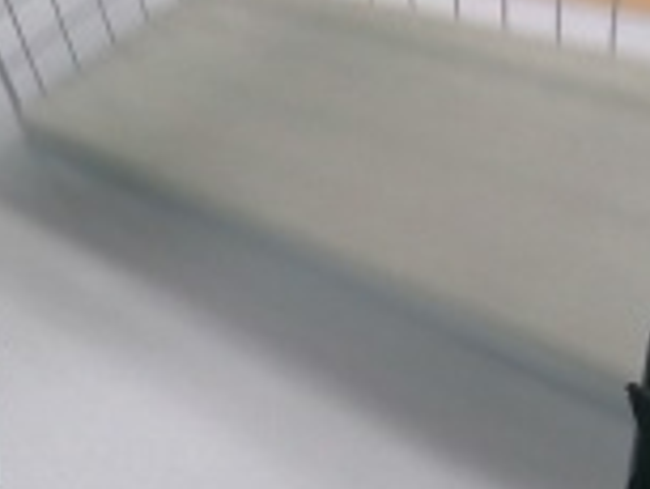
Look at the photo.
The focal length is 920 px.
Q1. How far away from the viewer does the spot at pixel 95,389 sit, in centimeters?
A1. Approximately 32.8cm

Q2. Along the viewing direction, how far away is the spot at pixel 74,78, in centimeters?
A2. Approximately 46.4cm

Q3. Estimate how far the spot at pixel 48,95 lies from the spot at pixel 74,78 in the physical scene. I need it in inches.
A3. Approximately 0.7in

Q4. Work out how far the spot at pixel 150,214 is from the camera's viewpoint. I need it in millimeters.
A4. Approximately 395mm

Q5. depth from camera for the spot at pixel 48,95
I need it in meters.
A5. Approximately 0.456m

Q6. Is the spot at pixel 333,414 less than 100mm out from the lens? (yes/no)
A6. No

